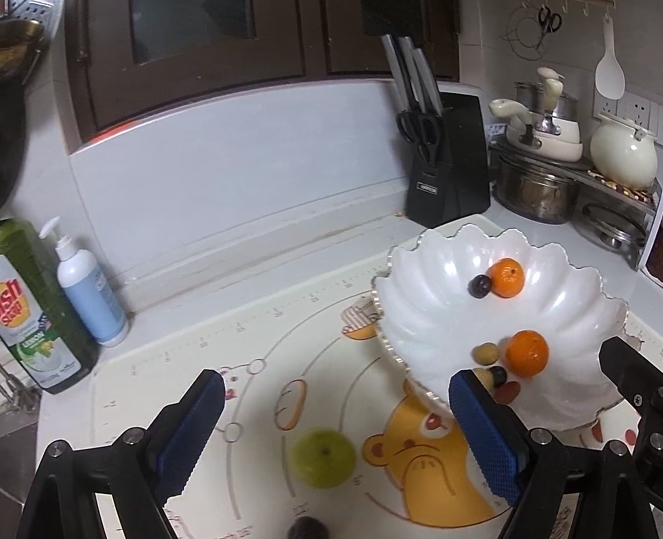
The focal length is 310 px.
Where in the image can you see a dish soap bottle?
(23, 304)

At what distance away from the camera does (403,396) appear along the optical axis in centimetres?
25.9

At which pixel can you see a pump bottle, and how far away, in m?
(88, 294), 0.289 m

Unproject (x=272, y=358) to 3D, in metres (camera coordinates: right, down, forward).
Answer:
(-0.062, 0.093, 0.310)

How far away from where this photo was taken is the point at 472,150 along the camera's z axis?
1.476 ft

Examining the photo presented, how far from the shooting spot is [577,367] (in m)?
0.233

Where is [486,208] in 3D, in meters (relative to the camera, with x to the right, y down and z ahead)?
(0.307, -0.125, 0.552)

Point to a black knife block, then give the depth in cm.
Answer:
[446, 164], 44.7 cm

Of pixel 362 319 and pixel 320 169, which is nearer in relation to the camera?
pixel 362 319

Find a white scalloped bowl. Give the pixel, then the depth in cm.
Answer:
(576,299), 28.4 cm

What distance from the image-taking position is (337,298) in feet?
1.257

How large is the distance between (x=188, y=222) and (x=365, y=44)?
17.30 inches

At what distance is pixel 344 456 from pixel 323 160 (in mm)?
414

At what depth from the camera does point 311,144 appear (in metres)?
0.443

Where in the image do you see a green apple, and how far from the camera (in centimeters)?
[323,457], 18.0 centimeters

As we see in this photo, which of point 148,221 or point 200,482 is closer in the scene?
point 200,482

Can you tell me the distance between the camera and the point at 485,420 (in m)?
0.074

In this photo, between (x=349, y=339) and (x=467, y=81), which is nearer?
(x=349, y=339)

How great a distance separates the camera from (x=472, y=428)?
3.16 inches

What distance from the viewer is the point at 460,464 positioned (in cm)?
19.5

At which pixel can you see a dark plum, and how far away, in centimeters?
(308, 532), 14.8 centimeters

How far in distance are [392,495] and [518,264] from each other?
29.3 cm

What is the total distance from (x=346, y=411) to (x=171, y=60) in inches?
19.85
